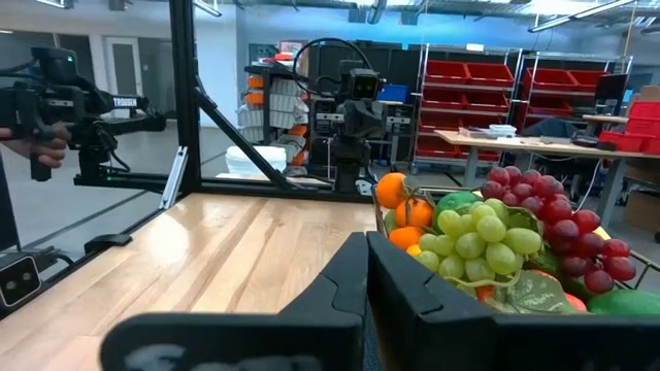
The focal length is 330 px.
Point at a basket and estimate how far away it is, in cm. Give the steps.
Pixel: (489, 75)
Opposite edges: (469, 74), (510, 74)
Apparent size = 510 − 469 = 41 px
Real size ≈ 50.6 cm
Distance from the camera = focal length × real size / apparent size = 330 × 50.6 / 41 = 407.3 cm
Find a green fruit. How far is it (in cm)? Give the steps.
Pixel: (523, 240)
Opposite edges: (505, 235), (540, 246)
Apparent size = √((540 − 505)² + (246 − 235)²) = 37 px
Real size ≈ 2.3 cm
Distance from the camera = focal length × real size / apparent size = 330 × 2.3 / 37 = 20.5 cm
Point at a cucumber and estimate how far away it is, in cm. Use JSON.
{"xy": [620, 302], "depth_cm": 22.7}
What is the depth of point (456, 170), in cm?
462.8
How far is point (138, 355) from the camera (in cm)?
3.6
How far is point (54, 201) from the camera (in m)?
2.93
